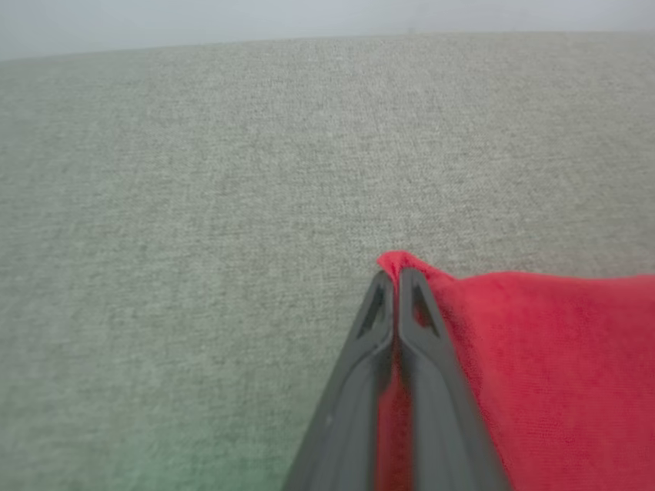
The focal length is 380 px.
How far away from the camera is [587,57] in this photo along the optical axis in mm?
168

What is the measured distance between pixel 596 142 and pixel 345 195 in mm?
98

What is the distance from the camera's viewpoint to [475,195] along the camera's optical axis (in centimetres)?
11.5

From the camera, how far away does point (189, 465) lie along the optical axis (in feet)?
0.265

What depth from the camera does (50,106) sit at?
0.164 m

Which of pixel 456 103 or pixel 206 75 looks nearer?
pixel 456 103

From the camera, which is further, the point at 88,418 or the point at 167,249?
the point at 167,249

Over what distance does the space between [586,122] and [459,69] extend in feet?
0.196

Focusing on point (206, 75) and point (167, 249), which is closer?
point (167, 249)

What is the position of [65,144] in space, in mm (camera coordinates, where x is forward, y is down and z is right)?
(148, -36, -91)

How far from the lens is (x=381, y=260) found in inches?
4.04

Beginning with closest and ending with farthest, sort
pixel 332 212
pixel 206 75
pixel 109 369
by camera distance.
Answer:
pixel 109 369
pixel 332 212
pixel 206 75

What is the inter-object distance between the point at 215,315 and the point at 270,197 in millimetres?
41

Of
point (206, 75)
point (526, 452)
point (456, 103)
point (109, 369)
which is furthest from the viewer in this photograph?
point (206, 75)

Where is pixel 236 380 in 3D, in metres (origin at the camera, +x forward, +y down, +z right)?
(0.090, 0.032, -0.021)

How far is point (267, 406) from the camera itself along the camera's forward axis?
8.5 centimetres

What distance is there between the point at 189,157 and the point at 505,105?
0.396 ft

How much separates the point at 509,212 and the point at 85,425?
12.4 cm

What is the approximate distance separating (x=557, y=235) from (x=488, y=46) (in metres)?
0.120

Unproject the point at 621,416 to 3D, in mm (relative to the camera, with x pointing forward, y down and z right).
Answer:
(71, 39, 67)

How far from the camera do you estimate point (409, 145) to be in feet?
0.430

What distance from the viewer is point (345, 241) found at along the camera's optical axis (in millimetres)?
109

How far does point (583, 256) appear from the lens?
0.321 ft
